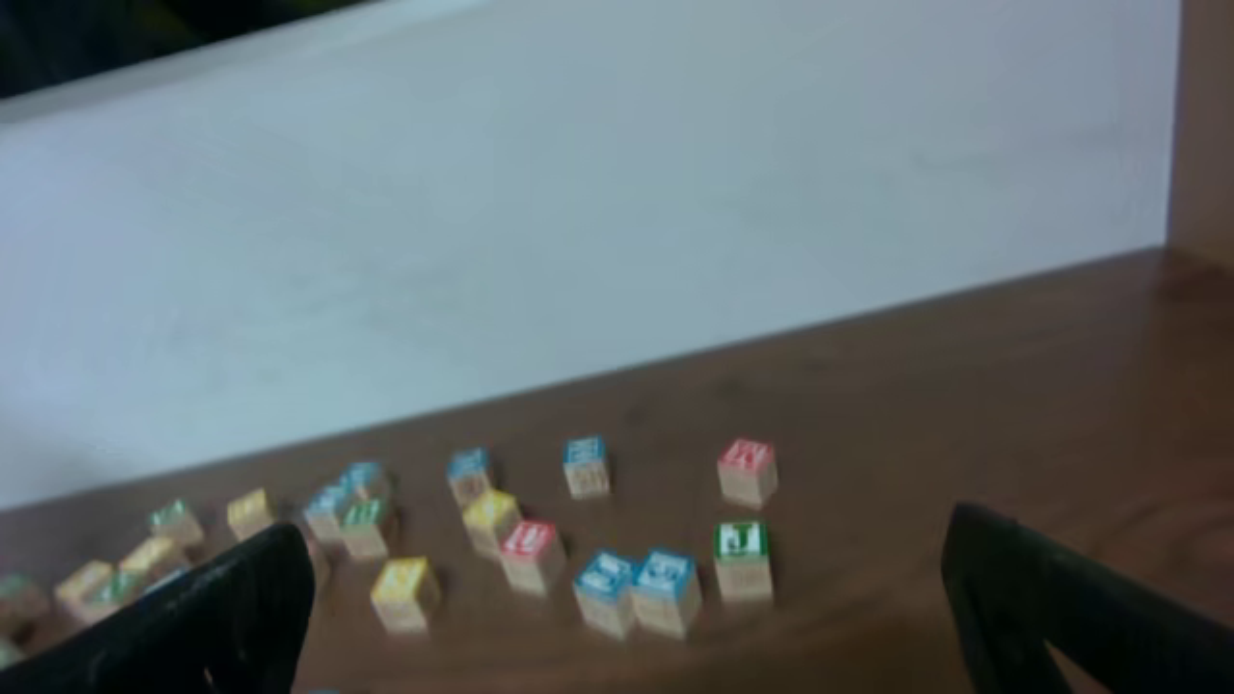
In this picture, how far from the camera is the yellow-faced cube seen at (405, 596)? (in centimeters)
Looks like 39 cm.
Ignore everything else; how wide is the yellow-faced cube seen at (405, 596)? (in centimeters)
About 4 cm across.
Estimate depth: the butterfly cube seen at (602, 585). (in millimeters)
About 357 mm from the camera.
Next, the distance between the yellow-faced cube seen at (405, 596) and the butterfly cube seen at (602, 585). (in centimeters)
Best guess: 13 cm.
